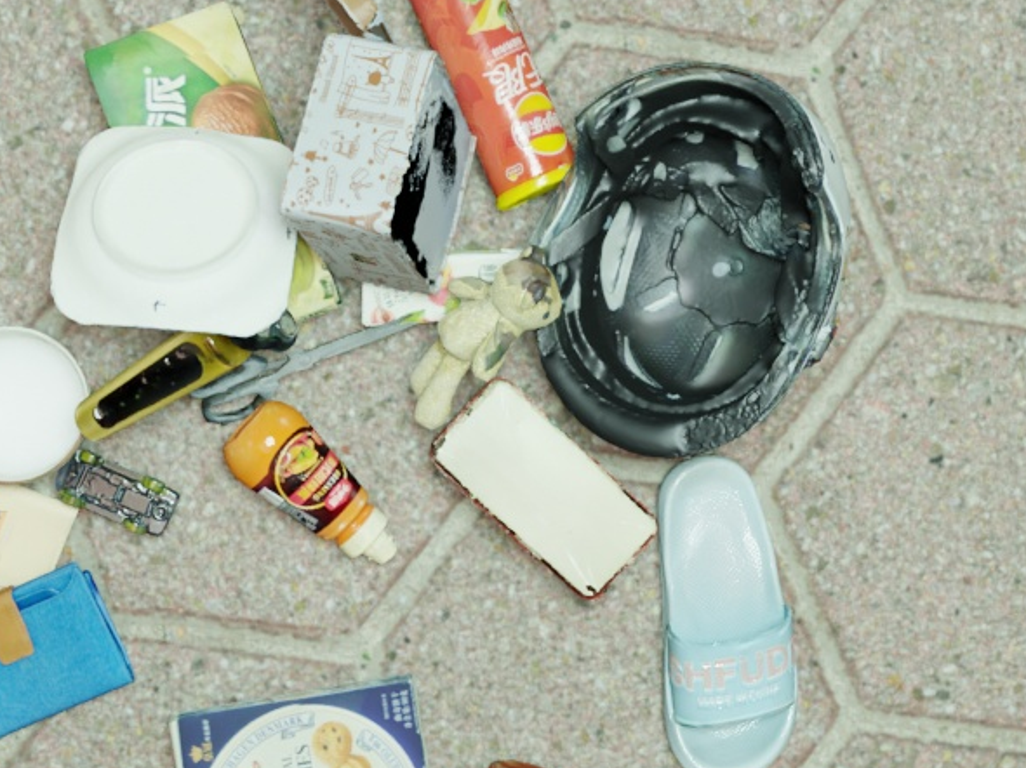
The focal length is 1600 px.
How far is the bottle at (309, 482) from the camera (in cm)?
117.9
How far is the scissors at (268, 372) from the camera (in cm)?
116.6
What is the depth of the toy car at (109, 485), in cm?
117.7
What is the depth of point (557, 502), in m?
1.140
